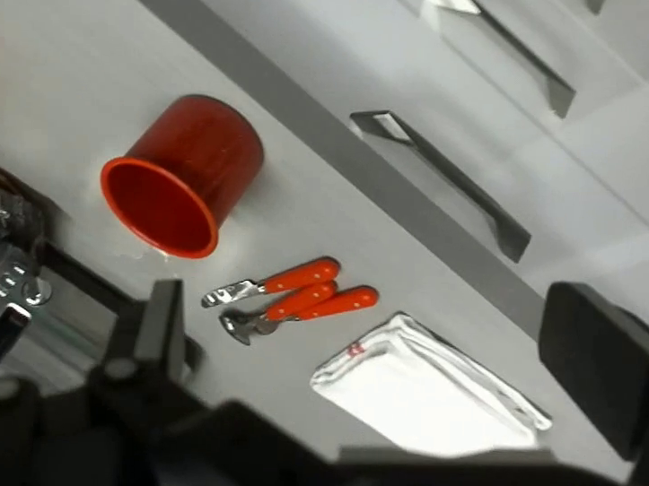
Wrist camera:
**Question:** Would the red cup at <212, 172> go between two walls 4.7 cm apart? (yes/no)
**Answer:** no

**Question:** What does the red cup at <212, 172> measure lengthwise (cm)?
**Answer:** Roughly 11.2 cm.

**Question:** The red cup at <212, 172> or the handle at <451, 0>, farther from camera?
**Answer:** That would be the handle.

